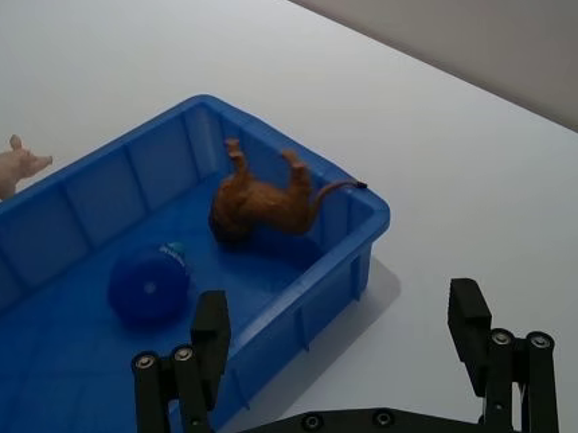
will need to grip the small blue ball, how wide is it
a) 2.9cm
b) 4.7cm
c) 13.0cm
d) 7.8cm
b
